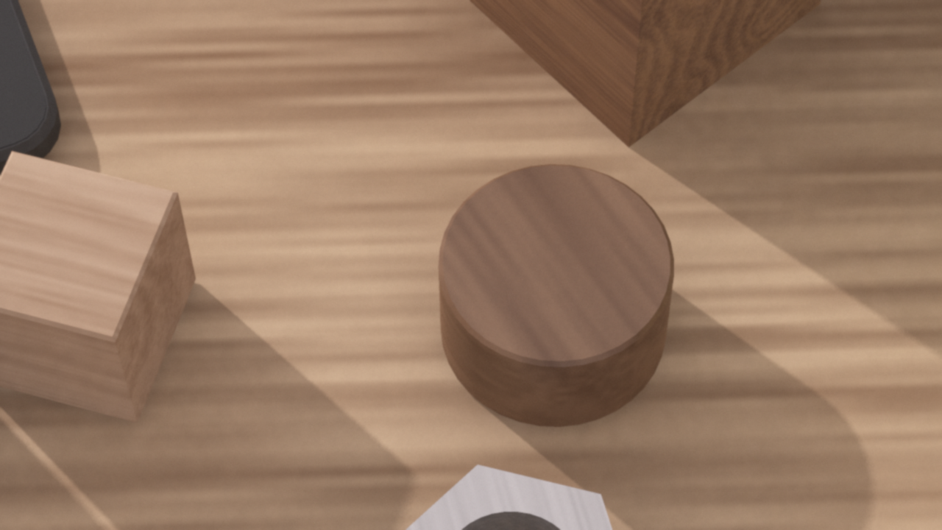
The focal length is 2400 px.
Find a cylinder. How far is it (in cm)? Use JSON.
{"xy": [555, 294], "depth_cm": 43.2}
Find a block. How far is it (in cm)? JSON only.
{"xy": [87, 284], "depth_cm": 42.5}
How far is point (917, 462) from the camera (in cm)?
44.2
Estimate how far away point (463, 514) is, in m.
0.415
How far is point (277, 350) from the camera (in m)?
0.455
